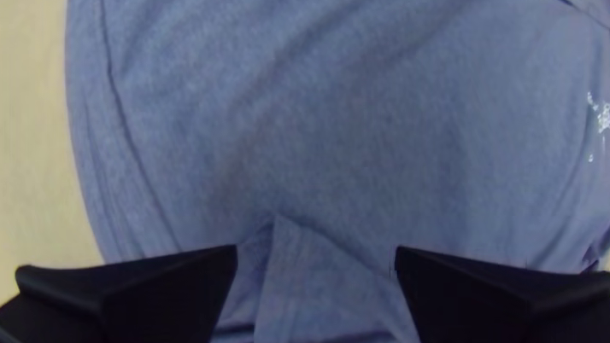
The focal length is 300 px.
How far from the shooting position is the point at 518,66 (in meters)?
0.174

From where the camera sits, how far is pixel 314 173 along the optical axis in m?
0.156

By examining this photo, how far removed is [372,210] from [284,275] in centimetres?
6.1

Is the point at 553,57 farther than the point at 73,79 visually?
Yes

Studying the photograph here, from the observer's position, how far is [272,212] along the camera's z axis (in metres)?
0.154

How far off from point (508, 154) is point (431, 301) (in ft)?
0.503

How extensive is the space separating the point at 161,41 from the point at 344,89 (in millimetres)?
106

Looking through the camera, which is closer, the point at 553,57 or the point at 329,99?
the point at 329,99

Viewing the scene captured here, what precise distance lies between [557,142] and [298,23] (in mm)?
233

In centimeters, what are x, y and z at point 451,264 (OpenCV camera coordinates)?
(4.1, 2.6, 7.2)

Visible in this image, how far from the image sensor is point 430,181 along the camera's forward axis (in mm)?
166

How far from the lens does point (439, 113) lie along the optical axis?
0.540ft

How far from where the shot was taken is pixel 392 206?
6.44 inches

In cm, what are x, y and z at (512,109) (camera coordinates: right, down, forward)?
(15.2, -4.7, 17.4)

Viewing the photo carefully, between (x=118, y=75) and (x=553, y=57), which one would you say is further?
(x=553, y=57)

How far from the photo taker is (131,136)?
0.458ft

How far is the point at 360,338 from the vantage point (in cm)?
16.7

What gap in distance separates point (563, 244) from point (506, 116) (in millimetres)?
155

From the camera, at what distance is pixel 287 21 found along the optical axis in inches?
5.83

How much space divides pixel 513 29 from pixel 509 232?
0.533 ft

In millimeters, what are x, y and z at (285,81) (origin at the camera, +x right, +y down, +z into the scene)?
(-10, -48, 150)
